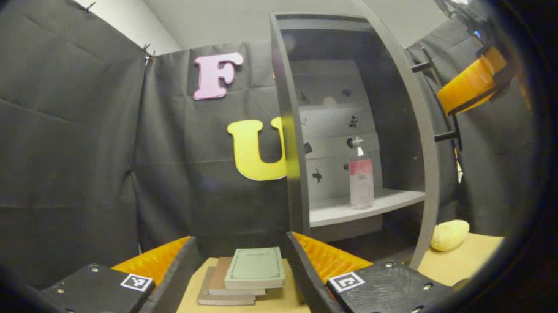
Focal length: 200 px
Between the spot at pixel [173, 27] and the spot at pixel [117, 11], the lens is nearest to the spot at pixel [117, 11].
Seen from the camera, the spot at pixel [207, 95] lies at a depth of ninety-six centimetres.
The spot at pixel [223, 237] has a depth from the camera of eighty-six centimetres.
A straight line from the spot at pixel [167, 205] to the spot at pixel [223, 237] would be thirty-four centimetres long.
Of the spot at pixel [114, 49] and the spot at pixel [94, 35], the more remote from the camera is the spot at pixel [114, 49].
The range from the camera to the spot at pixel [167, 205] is eighty-five centimetres.
